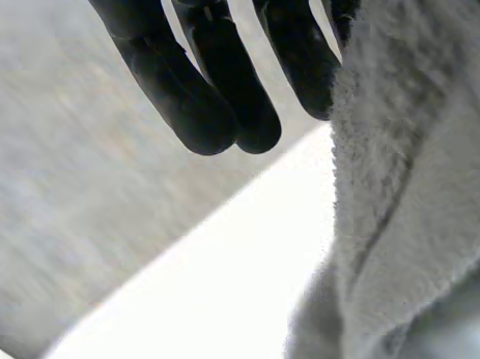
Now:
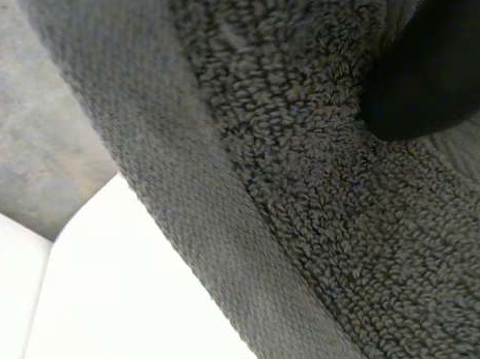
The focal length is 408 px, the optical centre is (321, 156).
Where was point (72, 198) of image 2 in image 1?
[62, 319]
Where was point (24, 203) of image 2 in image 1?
[10, 324]
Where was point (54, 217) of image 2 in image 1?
[39, 340]
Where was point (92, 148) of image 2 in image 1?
[92, 267]
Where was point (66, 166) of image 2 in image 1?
[62, 285]
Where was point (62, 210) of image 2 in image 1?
[49, 332]
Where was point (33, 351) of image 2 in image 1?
out of view
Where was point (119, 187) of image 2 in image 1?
[113, 315]
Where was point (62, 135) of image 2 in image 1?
[63, 253]
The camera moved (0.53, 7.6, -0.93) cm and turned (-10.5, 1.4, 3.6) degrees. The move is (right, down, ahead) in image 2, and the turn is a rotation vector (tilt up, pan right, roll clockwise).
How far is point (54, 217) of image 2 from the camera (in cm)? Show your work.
Match in image 1: (39, 340)
Lens distortion: small
With the camera's turn undone = (39, 340) rotated by (10.5, -1.4, -3.6) degrees = (53, 275)
Parallax in y = 275 − 217 = 58 px
Pixels from centre = 275 − 156 = 119 px
Depth = (focal length × move down − pixels from centre × move ahead) ÷ parallax = (408 × 7.6 − 119 × (-0.93)) ÷ 58 = (3100.8 − (-110.67)) ÷ 58 = 3211.47 ÷ 58 = 55.4 cm
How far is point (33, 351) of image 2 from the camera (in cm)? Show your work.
Match in image 1: out of view, so can't triangulate
Depth ≈ 35.8 cm
